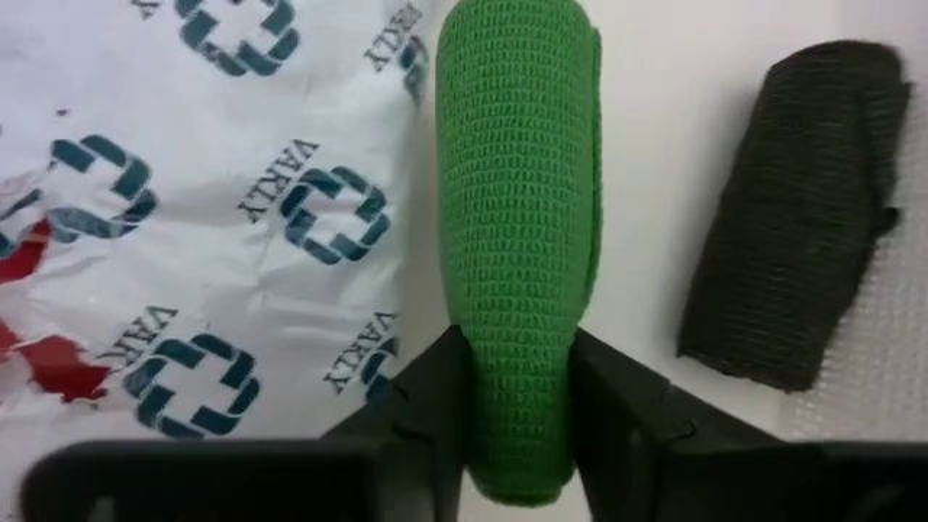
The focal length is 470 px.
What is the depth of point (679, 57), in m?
0.166
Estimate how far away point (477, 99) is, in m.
0.094
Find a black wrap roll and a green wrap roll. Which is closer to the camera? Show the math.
Black wrap roll: pixel (789, 218), depth: about 14.0 cm
Green wrap roll: pixel (519, 218), depth: about 9.0 cm
Compare the depths: 9.0 < 14.0
Closer to the camera: green wrap roll
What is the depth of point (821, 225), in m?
0.138
